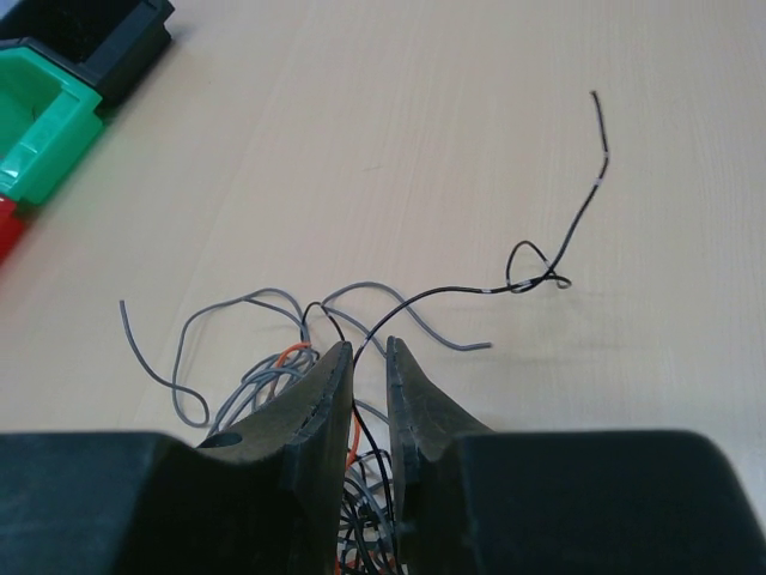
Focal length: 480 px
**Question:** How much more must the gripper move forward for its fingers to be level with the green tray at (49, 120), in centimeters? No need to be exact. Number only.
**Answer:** 30

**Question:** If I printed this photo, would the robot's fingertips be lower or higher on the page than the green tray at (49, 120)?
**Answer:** lower

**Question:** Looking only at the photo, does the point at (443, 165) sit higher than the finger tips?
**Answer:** yes

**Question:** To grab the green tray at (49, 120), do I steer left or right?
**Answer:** left

